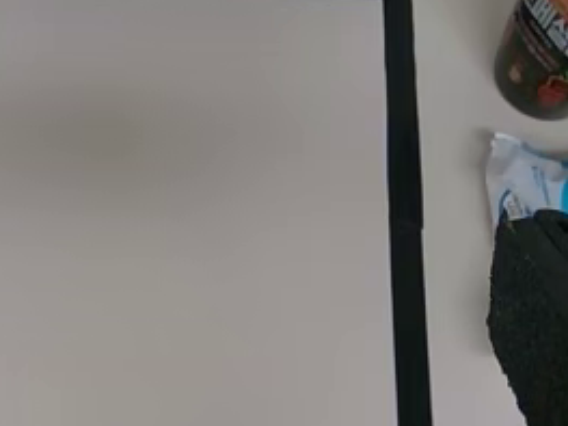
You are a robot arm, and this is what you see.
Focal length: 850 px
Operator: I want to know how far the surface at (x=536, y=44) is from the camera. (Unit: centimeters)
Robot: 46.0 centimeters
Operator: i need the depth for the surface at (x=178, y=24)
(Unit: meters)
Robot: 0.509 meters
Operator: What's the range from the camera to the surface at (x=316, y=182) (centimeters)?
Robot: 47.8 centimeters
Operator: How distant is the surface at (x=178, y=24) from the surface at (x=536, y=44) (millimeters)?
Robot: 208 millimeters
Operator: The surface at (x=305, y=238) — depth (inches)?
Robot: 18.3 inches
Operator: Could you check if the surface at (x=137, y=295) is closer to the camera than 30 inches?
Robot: Yes
